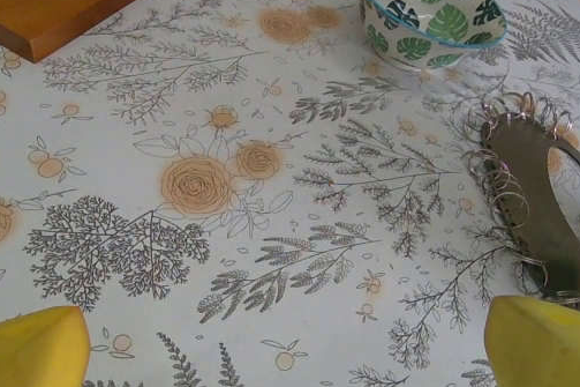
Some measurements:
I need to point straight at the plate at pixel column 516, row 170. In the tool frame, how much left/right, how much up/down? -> right by 16 cm / down by 7 cm
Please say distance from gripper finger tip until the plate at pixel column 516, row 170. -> approx 28 cm
